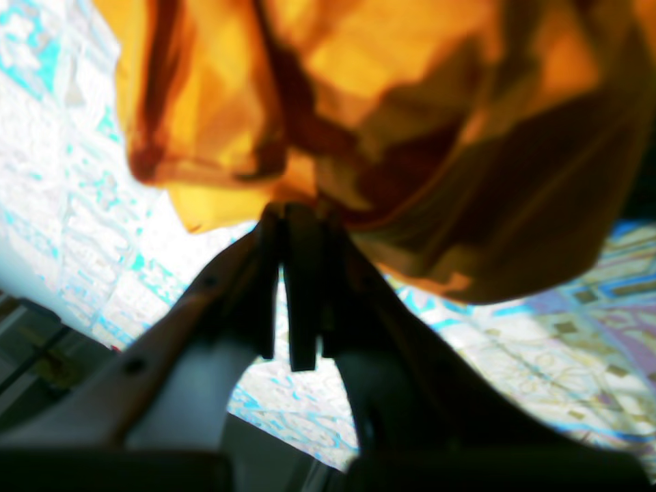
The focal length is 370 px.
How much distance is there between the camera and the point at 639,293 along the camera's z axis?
0.155 meters

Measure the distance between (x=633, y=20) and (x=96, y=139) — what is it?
0.281 meters

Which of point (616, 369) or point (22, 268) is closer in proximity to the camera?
point (616, 369)

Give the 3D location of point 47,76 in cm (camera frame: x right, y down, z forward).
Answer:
(-17.8, -10.8, 22.1)

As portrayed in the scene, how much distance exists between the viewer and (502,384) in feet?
0.776

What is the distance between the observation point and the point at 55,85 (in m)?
0.225

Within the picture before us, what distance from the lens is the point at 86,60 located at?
19.6 cm

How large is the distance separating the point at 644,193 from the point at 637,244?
0.073 ft

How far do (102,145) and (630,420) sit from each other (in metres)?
0.360

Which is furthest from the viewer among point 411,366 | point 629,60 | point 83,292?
point 83,292

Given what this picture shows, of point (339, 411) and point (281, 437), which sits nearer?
point (339, 411)

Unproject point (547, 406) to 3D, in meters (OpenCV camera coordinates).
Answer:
(0.130, 0.096, 0.231)

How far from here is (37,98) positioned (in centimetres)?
24.5

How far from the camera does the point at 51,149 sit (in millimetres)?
291

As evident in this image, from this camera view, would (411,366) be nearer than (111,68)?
Yes

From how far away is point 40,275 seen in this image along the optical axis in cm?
66.7

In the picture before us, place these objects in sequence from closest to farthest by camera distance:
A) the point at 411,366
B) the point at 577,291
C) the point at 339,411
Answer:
1. the point at 411,366
2. the point at 577,291
3. the point at 339,411

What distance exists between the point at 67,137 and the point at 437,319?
29.2 cm

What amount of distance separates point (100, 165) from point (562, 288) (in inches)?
12.01

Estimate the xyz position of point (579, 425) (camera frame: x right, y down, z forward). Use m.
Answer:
(0.149, 0.107, 0.230)

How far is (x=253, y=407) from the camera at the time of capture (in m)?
0.572

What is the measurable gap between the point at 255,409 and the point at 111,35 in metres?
0.534

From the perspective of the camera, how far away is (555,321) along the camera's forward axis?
184mm
